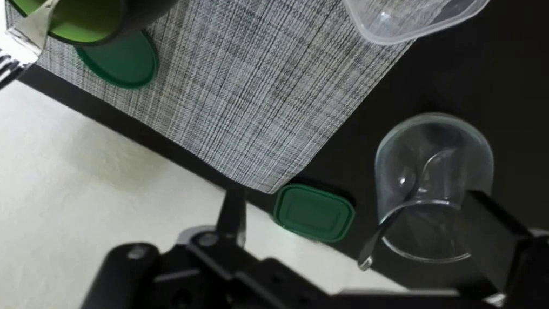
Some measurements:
Work out how far the green lid at [313, 213] is from the camera's viewpoint.
a: 455 millimetres b: 682 millimetres
=> a
Work out how far the spot at pixel [25, 205] is from the camera's viewpoint.
a: 177 millimetres b: 122 millimetres c: 376 millimetres d: 258 millimetres
=> c
Work out how far the spot at pixel [521, 116] is from the camera's viewpoint.
a: 644 millimetres b: 311 millimetres
=> b
Work out how far the spot at pixel [541, 302] is from the camera's viewpoint.
a: 168 millimetres b: 84 millimetres
=> b
Work out how far the spot at pixel [20, 163] is from the camera's viewpoint.
a: 394 millimetres b: 196 millimetres c: 278 millimetres
=> a
Work out how far the spot at pixel [227, 128] is from the camera's viewpoint.
a: 803 millimetres b: 407 millimetres
=> b
